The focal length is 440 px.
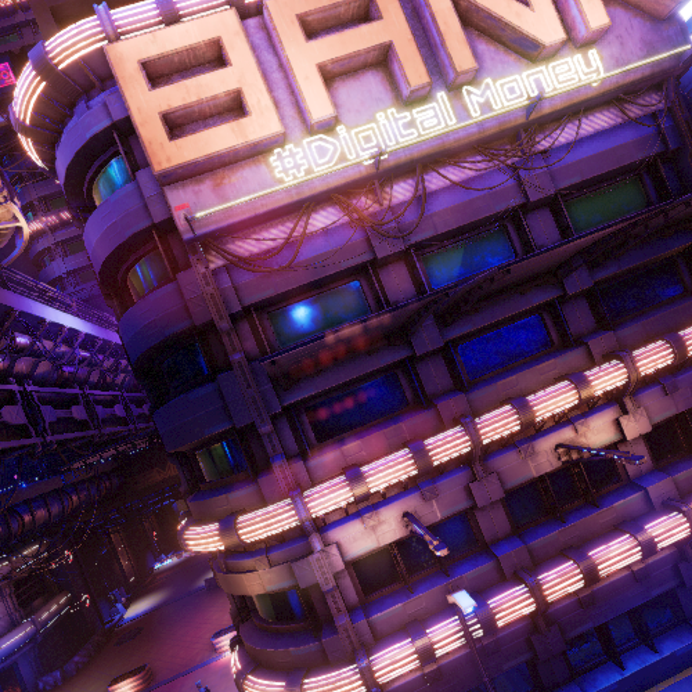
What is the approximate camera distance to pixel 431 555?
42.2ft

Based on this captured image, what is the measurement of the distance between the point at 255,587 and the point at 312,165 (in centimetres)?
1170

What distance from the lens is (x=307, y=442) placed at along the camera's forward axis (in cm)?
1265

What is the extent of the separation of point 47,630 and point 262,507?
3135cm

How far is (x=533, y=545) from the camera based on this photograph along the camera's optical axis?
41.1 ft

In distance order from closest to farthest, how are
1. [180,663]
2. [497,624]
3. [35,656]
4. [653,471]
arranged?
[497,624]
[653,471]
[180,663]
[35,656]

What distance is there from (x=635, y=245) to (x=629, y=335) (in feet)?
8.97

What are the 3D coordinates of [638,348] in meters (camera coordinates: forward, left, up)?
(13.41, -8.74, -0.13)

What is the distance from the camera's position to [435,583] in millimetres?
12204

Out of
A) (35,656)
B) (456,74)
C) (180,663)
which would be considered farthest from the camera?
(35,656)

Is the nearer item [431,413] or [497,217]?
[431,413]

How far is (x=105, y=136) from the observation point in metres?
13.0

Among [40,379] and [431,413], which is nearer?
[431,413]

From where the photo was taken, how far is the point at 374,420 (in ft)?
43.3

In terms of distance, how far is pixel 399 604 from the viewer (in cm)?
1188

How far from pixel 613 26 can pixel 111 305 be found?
17.9m

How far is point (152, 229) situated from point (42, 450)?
12.0 metres

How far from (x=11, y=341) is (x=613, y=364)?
19724 millimetres

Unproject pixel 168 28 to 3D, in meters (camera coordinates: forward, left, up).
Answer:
(11.48, 4.35, 7.69)

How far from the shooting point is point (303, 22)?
39.9 feet

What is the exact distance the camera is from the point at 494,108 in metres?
12.9

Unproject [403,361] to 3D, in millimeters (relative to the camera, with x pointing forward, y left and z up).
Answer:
(13174, -1700, -529)
